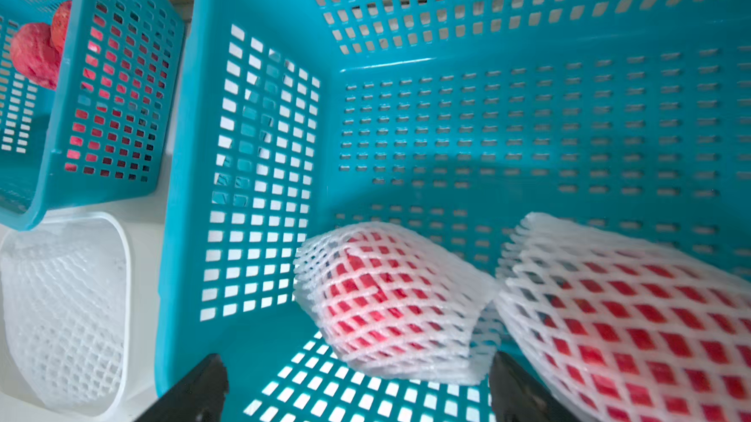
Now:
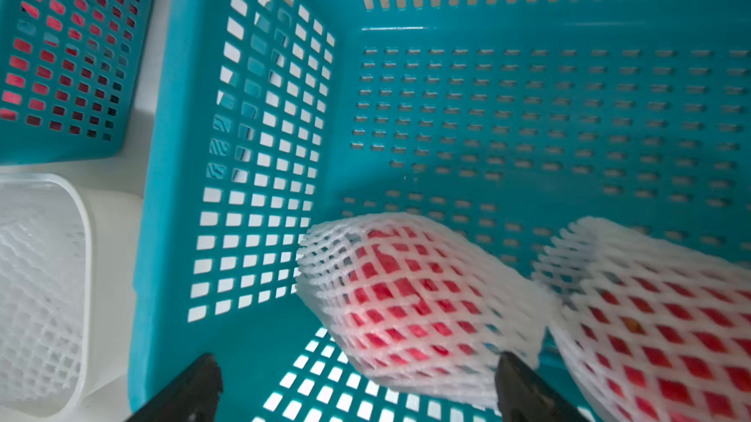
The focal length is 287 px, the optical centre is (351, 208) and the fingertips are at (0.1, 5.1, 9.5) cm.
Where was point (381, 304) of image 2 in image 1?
[348, 296]
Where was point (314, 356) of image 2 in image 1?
[309, 353]
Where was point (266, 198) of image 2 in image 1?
[264, 218]
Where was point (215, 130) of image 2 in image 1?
[218, 165]
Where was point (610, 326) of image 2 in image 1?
[538, 303]
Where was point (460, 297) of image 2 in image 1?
[411, 285]
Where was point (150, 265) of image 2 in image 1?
[169, 274]
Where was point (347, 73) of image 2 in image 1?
[333, 107]
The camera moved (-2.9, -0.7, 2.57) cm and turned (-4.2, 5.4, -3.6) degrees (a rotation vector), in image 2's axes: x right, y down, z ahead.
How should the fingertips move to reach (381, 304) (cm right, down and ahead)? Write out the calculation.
Same point in image 1: (348, 296)
Lens distortion: small
Without the rotation = (348, 296) rotated by (4.2, -5.4, 3.6) degrees = (316, 273)
Shift in x = 316 - 381 = -65 px
Pixels from centre = 316 - 351 = -35 px
Depth = (focal length * move right - pixels from centre * move ahead) / shift = (287 * (-2.9) - (-35) * 2.57) / (-65) = (-832.3 - (-89.95)) / (-65) = -742.35 / (-65) = 11.4 cm
Right of the camera: about 1.2 cm
Down from the camera: about 3.6 cm
From the fingertips = (right, down, depth) - fingertips = (1.2, 3.6, 11.4) - (0.1, 5.1, 9.5) = (1.1, -1.5, 1.9) cm
Between the fingers? no
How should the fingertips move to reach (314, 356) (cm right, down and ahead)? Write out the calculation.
Same point in image 1: (309, 353)
Lens distortion: small
Without the rotation = (309, 353) rotated by (4.2, -5.4, 3.6) degrees = (274, 326)
Shift in x = 274 - 314 = -40 px
Pixels from centre = 274 - 351 = -77 px
Depth = (focal length * move right - pixels from centre * move ahead) / shift = (287 * (-2.9) - (-77) * 2.57) / (-40) = (-832.3 - (-197.89)) / (-40) = -634.41 / (-40) = 15.9 cm
Right of the camera: about -2.1 cm
Down from the camera: about 7.6 cm
From the fingertips = (right, down, depth) - fingertips = (-2.1, 7.6, 15.9) - (0.1, 5.1, 9.5) = (-2.2, 2.5, 6.4) cm
Between the fingers? no
